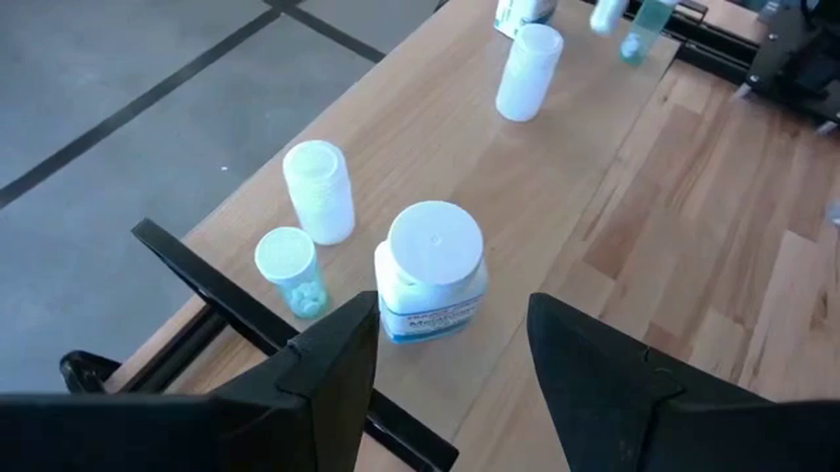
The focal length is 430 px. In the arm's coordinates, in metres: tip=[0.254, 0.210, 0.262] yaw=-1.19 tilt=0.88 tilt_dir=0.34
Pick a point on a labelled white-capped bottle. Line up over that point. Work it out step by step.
Labelled white-capped bottle: at (433, 268)
Spot straight below the gripper: (432, 402)
Error right in the picture ≈ -0.005 m
Error up in the picture ≈ 0.036 m
Picture right, in the arm's axes = (cos(yaw), sin(yaw)) = (cos(-1.19), sin(-1.19)) = (0.372, -0.928)
Picture up, in the arm's axes = (-sin(yaw), cos(yaw)) = (0.928, 0.372)
Move = error right × picture right + error up × picture up = -0.005 × (0.372, -0.928) + 0.036 × (0.928, 0.372) = (0.032, 0.018) m
Goal = tip + move = (0.254, 0.210) + (0.032, 0.018) = (0.286, 0.228) m
Distance to move = √(0.032² + 0.018²) = 0.037 m
Lined up to begin with (within 0.02 m)? 0.037 ≥ 0.02, so no
